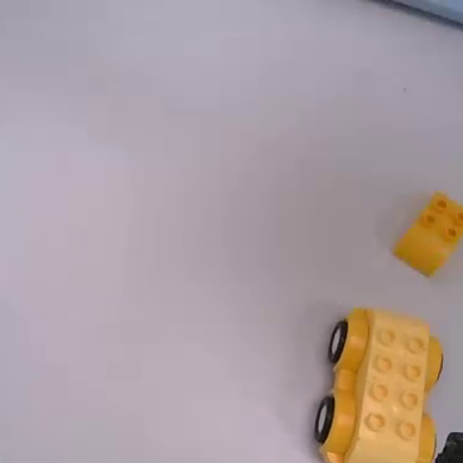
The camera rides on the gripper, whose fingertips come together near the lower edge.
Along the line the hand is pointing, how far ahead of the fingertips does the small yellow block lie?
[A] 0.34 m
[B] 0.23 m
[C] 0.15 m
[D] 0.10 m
[B]
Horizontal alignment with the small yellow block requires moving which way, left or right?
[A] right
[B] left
[A]
